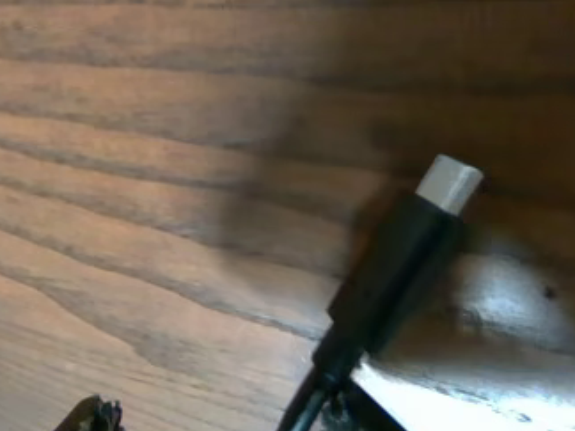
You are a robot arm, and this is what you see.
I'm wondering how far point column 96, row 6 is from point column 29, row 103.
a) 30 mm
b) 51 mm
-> a
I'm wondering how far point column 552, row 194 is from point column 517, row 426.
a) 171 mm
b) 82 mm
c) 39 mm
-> c
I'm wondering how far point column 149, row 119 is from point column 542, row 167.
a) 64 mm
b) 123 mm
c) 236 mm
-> a
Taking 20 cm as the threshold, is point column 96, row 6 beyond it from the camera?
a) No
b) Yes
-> a
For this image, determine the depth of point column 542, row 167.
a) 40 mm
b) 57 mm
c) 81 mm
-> c
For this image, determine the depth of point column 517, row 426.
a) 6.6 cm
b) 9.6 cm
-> b
